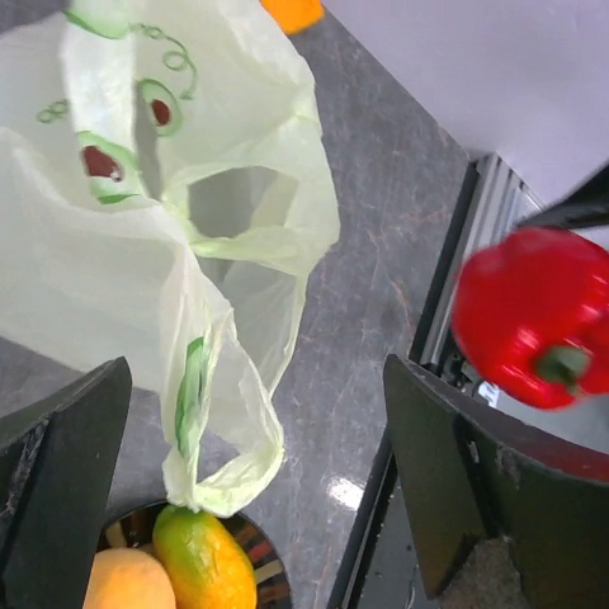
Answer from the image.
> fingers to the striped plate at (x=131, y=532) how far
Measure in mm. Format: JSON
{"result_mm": 299}
